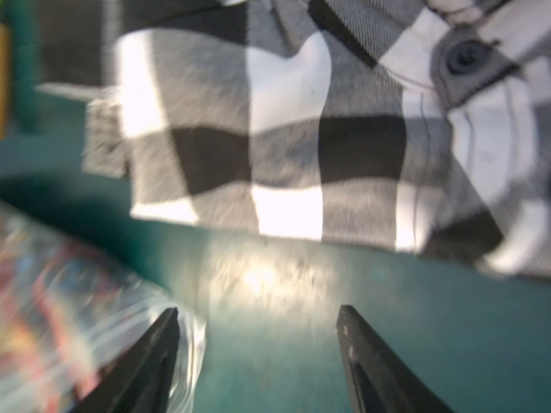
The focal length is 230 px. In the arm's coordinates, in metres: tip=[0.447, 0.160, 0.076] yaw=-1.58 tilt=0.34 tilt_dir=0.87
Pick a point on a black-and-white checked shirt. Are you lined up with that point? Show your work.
Black-and-white checked shirt: pixel (384, 122)
Where the gripper would land: (280, 250)
Gap right in the image ≈ 0.051 m
Gap up in the image ≈ 0.077 m
Image right, in the arm's axes = (cos(yaw), sin(yaw)) = (cos(-1.58), sin(-1.58)) = (-0.009, -1.000)
Image up, in the arm's axes = (-sin(yaw), cos(yaw)) = (1.000, -0.009)
Move = gap right × image right + gap up × image up = 0.051 × (-0.009, -1.000) + 0.077 × (1.000, -0.009) = (0.077, -0.052) m
New position = tip + move = (0.447, 0.160) + (0.077, -0.052) = (0.524, 0.108) m
Length of the move = √(0.077² + (-0.052)²) = 0.093 m
Lined up (within 0.02 m)? 0.093 ≥ 0.02, so no
